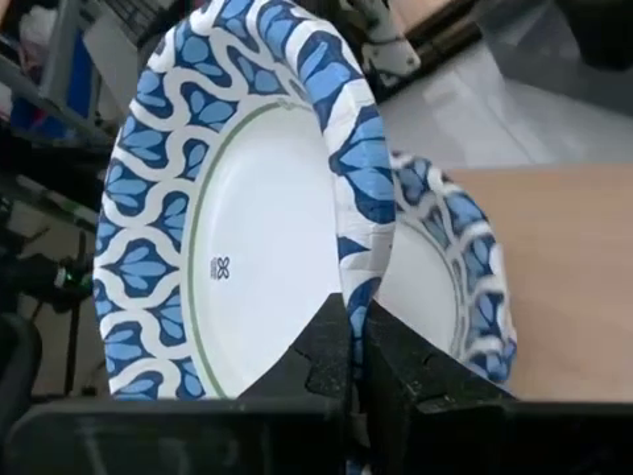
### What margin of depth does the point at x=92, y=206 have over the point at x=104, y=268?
Approx. 34.7 centimeters

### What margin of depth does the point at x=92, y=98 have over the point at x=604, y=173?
Approx. 177.6 centimeters

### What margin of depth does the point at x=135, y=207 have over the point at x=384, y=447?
Approx. 13.2 centimeters

